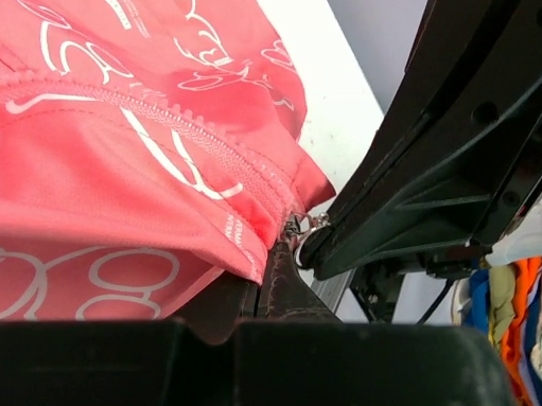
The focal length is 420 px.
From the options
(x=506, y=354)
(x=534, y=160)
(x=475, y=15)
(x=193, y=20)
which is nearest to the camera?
(x=475, y=15)

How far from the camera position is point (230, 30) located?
13.04 inches

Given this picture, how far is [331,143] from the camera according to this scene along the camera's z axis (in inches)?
21.70

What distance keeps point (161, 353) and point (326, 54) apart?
60.2cm

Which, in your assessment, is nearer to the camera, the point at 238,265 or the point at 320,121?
the point at 238,265

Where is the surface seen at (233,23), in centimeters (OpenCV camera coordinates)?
(-3.0, -14.4, 33.4)

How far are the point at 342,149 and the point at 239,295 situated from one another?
49.8 centimetres

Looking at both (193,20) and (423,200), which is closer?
(423,200)

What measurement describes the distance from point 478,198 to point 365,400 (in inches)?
6.18

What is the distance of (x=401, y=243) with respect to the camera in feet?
0.55

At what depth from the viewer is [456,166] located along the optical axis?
0.16m

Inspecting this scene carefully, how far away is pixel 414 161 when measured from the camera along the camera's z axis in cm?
14.3

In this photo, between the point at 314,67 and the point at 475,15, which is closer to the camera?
the point at 475,15

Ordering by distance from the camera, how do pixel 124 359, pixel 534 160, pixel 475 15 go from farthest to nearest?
pixel 534 160 → pixel 475 15 → pixel 124 359

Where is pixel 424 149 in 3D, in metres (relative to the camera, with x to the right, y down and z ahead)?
(0.053, -0.018, 0.142)

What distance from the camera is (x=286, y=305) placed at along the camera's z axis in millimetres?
88

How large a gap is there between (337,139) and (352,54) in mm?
181

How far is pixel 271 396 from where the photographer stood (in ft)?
0.10

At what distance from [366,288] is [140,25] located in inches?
15.68

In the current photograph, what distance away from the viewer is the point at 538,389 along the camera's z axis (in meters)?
0.65

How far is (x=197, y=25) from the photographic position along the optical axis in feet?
1.05

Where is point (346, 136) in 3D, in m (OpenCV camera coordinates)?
(0.107, -0.094, 0.588)

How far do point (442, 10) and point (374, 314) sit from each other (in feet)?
1.50
